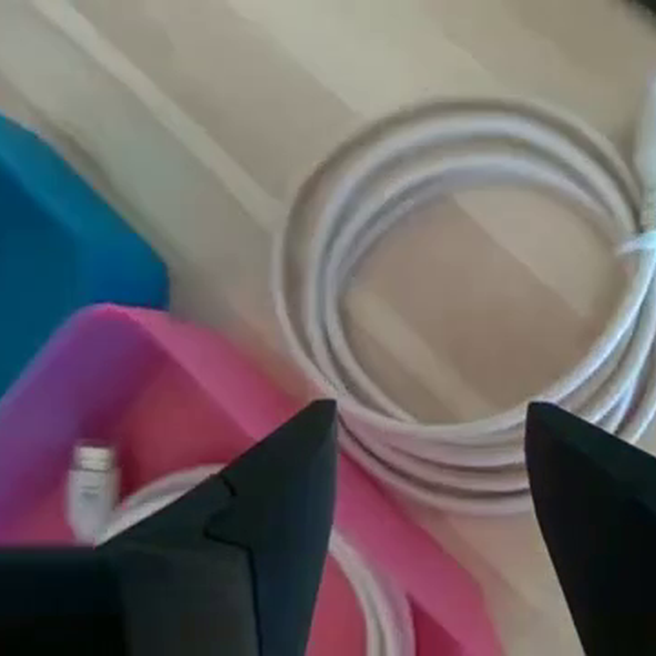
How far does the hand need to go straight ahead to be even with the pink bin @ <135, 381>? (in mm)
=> ~128 mm
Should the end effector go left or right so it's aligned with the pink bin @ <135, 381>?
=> Left
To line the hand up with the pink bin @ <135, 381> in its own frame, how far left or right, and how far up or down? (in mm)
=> Left by 114 mm; down by 54 mm
